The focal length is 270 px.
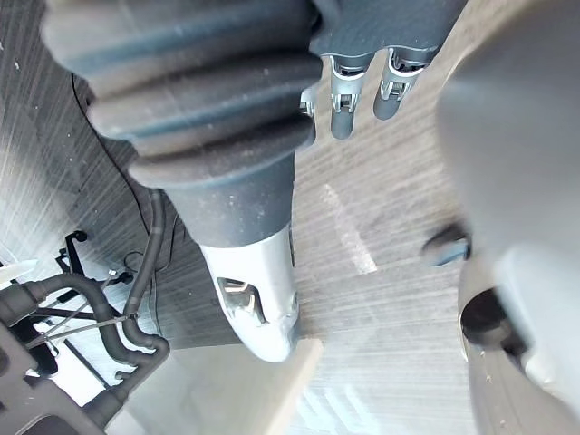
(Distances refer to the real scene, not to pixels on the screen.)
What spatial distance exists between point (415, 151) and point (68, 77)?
939 mm

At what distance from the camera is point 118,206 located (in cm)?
90.5

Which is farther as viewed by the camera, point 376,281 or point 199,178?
point 376,281

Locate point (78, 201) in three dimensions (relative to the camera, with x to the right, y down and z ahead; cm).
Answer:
(-74.6, -9.5, 99.6)

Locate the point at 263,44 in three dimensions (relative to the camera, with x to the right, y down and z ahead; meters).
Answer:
(-0.003, -0.030, 0.044)

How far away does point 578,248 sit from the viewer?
0.107 meters

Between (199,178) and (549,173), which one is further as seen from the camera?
(549,173)

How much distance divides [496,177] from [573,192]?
35 millimetres

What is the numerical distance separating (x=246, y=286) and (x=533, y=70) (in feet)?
0.511

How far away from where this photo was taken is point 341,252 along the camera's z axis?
0.687 metres

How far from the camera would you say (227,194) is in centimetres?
5.5

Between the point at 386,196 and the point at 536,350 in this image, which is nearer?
the point at 536,350

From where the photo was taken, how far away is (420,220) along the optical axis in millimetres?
573

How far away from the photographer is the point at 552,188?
0.368ft

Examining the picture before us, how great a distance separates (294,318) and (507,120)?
0.452 ft

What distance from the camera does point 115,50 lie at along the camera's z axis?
1.51 inches

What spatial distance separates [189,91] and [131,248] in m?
1.058

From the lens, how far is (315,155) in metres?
0.604

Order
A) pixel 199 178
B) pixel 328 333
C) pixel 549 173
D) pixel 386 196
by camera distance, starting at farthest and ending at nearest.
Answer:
1. pixel 328 333
2. pixel 386 196
3. pixel 549 173
4. pixel 199 178

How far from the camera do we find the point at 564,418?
0.188 meters

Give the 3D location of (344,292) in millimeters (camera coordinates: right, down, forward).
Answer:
(166, 173, 732)

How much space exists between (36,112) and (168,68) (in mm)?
1231

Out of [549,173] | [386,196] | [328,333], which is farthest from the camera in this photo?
[328,333]
